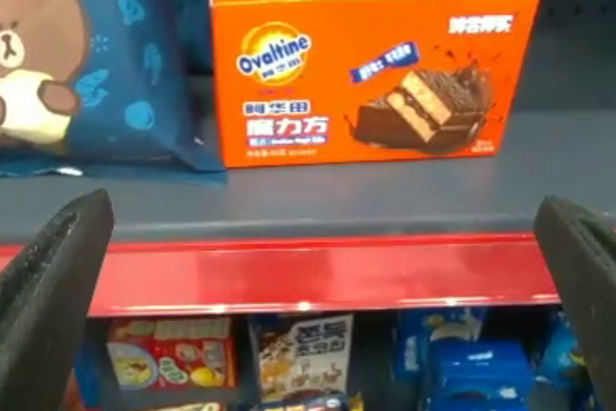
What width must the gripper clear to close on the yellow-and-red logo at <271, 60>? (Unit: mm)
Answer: Approximately 34 millimetres
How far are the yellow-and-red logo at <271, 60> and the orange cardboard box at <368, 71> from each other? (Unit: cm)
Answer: Approximately 5.5 centimetres
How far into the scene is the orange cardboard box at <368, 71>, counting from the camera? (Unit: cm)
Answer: Approximately 30.7 centimetres
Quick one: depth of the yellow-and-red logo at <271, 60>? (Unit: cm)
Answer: Approximately 29.7 centimetres
